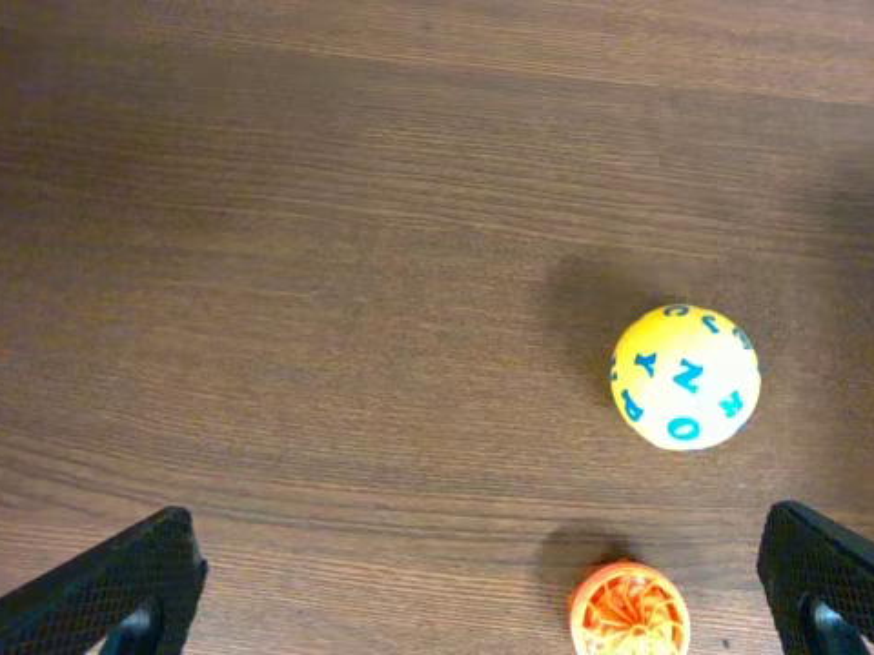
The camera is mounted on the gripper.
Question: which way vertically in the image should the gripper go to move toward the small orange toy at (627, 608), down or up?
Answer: Down

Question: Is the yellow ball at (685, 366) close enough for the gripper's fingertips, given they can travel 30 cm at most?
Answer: Yes

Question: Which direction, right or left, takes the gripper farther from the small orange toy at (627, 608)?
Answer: Left

